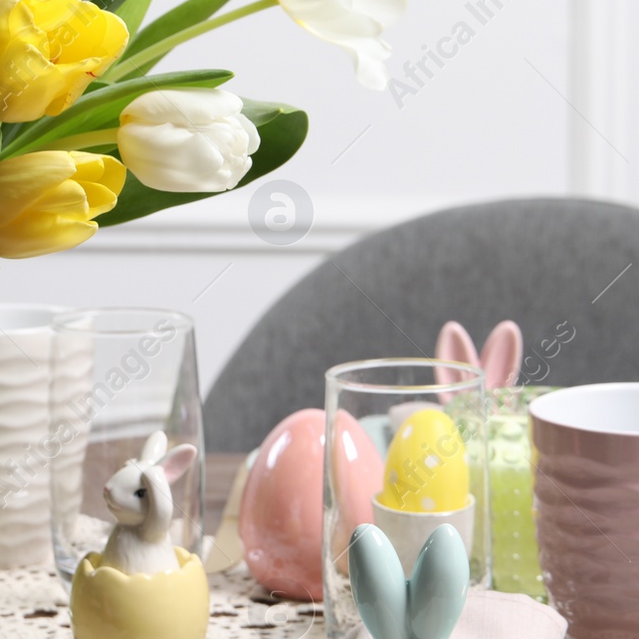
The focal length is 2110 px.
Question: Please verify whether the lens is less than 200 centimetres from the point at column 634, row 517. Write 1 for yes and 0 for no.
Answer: 1

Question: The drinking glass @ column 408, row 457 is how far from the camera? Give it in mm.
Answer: 838 millimetres.

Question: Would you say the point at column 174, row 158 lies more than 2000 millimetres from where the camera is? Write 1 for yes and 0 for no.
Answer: 0

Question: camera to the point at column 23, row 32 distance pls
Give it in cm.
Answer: 71.2 centimetres.

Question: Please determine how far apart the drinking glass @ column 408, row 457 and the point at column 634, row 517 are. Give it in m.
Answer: 0.099 metres.

